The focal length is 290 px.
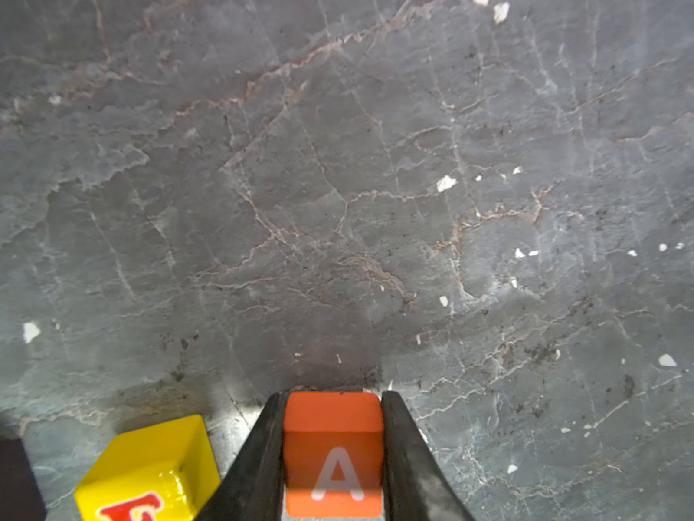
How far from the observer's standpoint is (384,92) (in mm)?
89

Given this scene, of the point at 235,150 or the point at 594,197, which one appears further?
the point at 594,197

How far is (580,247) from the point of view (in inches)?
4.34

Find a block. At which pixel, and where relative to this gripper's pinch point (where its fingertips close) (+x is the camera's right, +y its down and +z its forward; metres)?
(332, 456), offset (0.000, 0.003, -0.016)

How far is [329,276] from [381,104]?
2.10 inches

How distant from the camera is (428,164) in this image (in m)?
0.095

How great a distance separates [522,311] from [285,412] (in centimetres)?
9.0

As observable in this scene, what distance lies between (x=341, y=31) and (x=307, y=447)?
111mm

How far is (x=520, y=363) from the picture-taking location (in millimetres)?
116

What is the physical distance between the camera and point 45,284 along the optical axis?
8.3 centimetres

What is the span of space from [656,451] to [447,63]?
176 millimetres

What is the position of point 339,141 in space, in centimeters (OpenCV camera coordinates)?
(-0.2, -3.5, 8.9)

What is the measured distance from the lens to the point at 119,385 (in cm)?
9.2

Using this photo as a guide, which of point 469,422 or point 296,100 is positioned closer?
point 296,100

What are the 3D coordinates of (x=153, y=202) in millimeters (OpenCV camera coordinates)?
(-58, -16, 84)

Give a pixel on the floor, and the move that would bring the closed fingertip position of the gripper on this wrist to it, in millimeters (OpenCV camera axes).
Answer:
(324, 202), offset (-3, -64, -5)

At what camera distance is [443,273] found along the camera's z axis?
10.3cm

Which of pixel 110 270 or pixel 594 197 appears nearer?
pixel 110 270

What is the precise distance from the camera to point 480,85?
0.093 m
